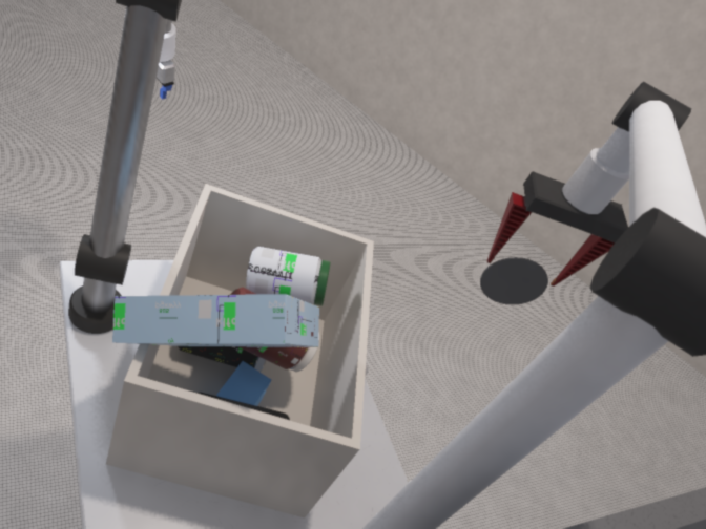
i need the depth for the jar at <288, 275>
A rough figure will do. 942 mm
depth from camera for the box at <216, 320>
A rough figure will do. 711 mm
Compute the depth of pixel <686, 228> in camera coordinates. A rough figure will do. 335 mm
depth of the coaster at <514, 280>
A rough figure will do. 965 mm
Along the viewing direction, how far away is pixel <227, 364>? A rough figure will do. 1021 mm
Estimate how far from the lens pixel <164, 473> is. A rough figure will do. 859 mm
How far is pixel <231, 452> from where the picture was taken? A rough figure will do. 805 mm
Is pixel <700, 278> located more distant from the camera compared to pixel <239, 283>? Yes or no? no
